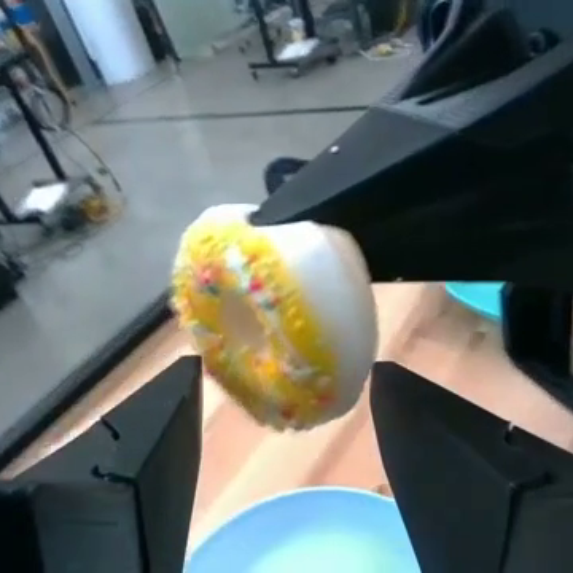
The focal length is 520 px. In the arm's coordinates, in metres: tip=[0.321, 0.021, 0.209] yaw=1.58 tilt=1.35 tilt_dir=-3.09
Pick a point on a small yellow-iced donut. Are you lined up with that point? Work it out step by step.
Small yellow-iced donut: at (266, 319)
Where the gripper would land if lowered vertically: (294, 381)
Error right in the image ≈ -0.001 m
Error up in the image ≈ -0.009 m, after correcting for the viewing angle (in raw pixels, the point is above the landing spot)
Image right, in the arm's axes = (cos(yaw), sin(yaw)) = (cos(1.58), sin(1.58)) = (-0.009, 1.000)
Image up, in the arm's axes = (-sin(yaw), cos(yaw)) = (-1.000, -0.009)
Move = error right × image right + error up × image up = -0.001 × (-0.009, 1.000) + (-0.009) × (-1.000, -0.009) = (0.009, -0.001) m
Target = tip + move = (0.321, 0.021) + (0.009, -0.001) = (0.330, 0.020) m
Length of the move = √(0.009² + (-0.001)²) = 0.009 m
Lined up (within 0.02 m)? 0.009 < 0.02, so yes
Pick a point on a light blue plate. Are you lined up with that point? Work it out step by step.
Light blue plate: at (288, 534)
Where the gripper would land if lowered vertically: (294, 381)
Error right in the image ≈ -0.032 m
Error up in the image ≈ 0.092 m, after correcting for the viewing angle (in raw pixels, the point is below the landing spot)
Image right, in the arm's axes = (cos(yaw), sin(yaw)) = (cos(1.58), sin(1.58)) = (-0.009, 1.000)
Image up, in the arm's axes = (-sin(yaw), cos(yaw)) = (-1.000, -0.009)
Move = error right × image right + error up × image up = -0.032 × (-0.009, 1.000) + 0.092 × (-1.000, -0.009) = (-0.092, -0.033) m
Target = tip + move = (0.321, 0.021) + (-0.092, -0.033) = (0.229, -0.012) m
Length of the move = √((-0.092)² + (-0.033)²) = 0.098 m
Lined up (within 0.02 m)? 0.098 ≥ 0.02, so no
